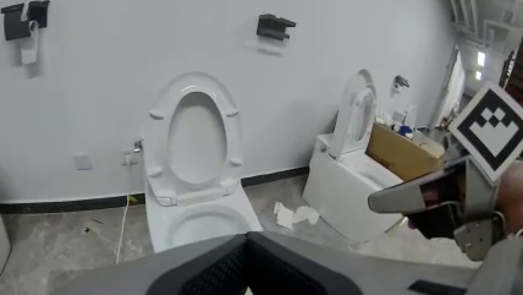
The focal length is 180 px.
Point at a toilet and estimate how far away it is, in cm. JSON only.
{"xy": [191, 191], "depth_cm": 63.9}
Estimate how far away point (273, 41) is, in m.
0.883
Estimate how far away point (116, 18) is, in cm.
56.7
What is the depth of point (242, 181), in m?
1.290
